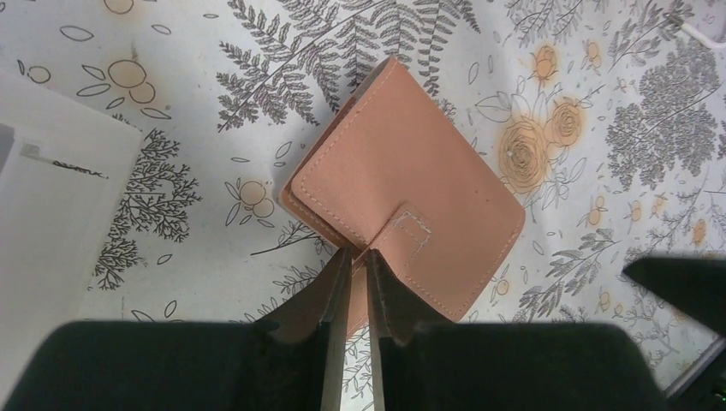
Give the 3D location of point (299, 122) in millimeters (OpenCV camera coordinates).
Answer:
(-28, -37, 155)

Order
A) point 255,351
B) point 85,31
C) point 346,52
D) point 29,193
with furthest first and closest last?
point 346,52, point 85,31, point 29,193, point 255,351

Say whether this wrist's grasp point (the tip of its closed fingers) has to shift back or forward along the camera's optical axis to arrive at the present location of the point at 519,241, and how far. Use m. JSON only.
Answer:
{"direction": "forward", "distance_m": 0.066}

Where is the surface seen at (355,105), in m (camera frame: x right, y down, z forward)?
(-0.004, -0.040, 0.144)

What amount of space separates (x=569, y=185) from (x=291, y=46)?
0.186m

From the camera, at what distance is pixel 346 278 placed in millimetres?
122

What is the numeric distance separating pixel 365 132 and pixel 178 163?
0.236 feet

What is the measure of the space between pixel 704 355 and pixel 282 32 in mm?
424

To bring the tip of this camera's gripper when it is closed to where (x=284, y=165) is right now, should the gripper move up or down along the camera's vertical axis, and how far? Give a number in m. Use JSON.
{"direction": "up", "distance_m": 0.037}

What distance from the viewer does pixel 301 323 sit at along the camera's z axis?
0.248ft

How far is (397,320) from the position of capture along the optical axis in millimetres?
78

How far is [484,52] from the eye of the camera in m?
0.195

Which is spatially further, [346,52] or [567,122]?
[567,122]

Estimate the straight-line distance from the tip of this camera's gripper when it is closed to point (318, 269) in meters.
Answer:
0.025

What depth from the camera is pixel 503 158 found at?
206 millimetres

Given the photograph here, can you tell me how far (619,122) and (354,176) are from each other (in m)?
0.210

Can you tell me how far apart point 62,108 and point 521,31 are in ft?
0.699

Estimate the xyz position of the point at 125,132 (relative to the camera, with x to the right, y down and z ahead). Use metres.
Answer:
(-0.067, -0.022, 0.102)

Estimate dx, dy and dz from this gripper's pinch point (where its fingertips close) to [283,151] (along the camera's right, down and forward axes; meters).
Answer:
(-0.032, -0.043, 0.004)

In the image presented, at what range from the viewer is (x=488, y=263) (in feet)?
0.582

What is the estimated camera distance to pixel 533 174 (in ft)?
0.711

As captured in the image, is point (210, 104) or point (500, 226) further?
point (500, 226)

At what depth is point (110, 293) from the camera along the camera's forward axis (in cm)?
13.1

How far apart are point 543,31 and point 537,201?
0.099 metres

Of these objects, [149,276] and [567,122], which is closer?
[149,276]

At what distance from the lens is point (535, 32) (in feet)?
0.685

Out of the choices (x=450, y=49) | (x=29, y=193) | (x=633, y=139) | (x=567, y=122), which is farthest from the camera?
(x=633, y=139)
